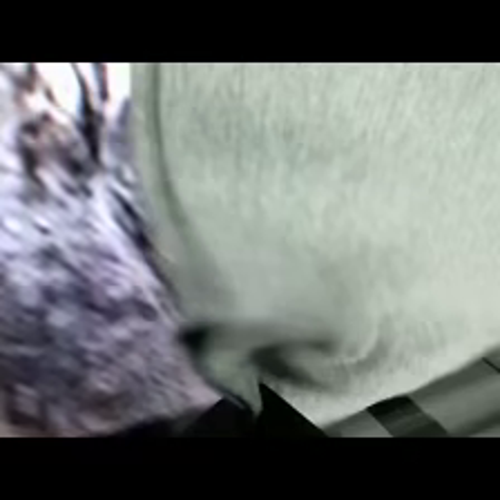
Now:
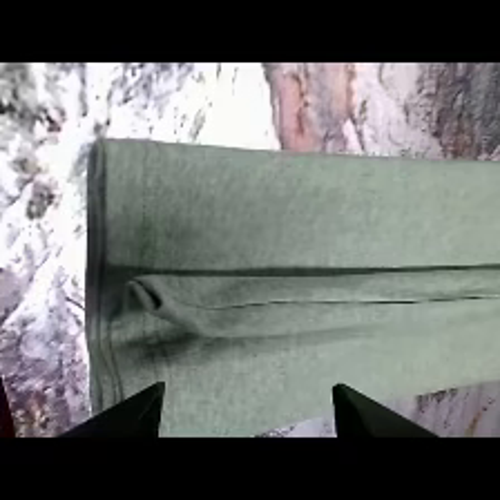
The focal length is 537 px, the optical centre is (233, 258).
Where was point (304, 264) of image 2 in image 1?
out of view
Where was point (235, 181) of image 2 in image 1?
out of view
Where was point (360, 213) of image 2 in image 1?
out of view
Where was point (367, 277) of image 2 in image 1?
out of view
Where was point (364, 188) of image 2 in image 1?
out of view
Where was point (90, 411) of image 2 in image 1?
out of view
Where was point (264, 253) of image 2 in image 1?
out of view
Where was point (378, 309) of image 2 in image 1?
out of view
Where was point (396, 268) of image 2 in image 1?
out of view
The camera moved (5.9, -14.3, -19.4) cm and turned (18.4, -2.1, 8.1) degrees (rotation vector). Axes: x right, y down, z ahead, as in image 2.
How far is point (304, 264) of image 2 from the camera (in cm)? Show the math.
Match in image 1: out of view, so can't triangulate
Depth ≈ 32.5 cm
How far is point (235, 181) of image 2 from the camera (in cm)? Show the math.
Match in image 1: out of view, so can't triangulate
Depth ≈ 28.9 cm
